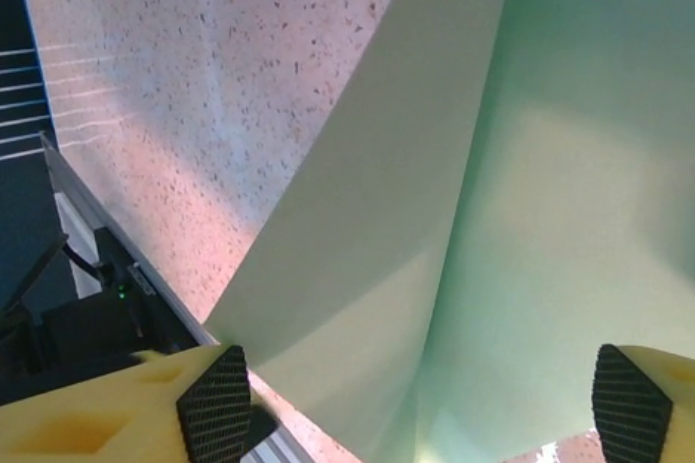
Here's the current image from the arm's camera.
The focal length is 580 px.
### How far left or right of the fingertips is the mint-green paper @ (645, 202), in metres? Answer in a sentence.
I need to move sideways to line up with the mint-green paper @ (645, 202), and the move is 0.04 m right.

